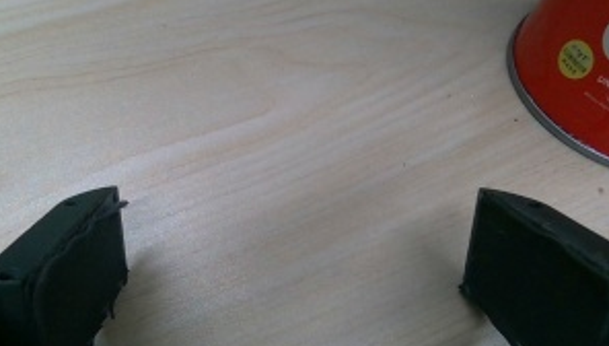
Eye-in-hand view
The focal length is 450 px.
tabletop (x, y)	235,101
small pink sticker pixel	Not in this picture.
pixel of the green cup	Not in the image.
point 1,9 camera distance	13.8 cm.
